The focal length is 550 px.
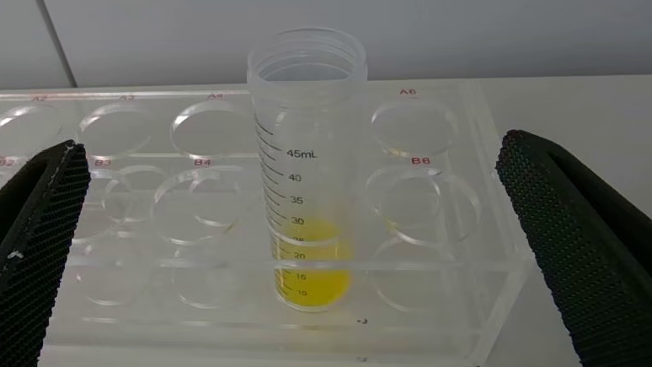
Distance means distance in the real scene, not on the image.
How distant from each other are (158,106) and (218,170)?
0.134 feet

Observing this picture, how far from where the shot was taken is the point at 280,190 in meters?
0.154

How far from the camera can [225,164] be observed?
233 mm

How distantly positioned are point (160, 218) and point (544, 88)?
228mm

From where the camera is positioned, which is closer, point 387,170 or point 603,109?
point 387,170

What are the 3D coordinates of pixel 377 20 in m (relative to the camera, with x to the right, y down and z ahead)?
(0.028, -0.094, 0.322)

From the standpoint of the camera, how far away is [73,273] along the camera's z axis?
0.226 metres

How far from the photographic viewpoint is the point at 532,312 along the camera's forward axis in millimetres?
231

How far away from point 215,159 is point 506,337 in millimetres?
135

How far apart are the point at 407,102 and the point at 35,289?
0.499 ft

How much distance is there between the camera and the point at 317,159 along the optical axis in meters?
0.143

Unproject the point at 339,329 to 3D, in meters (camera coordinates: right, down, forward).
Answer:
(0.004, 0.057, 0.219)

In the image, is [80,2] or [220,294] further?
[80,2]

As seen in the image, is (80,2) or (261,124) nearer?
(261,124)

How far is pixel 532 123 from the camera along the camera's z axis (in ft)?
1.009

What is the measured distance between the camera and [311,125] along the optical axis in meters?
0.135

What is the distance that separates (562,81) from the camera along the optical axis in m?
0.335

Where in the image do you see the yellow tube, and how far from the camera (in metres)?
(308, 170), 0.145 metres
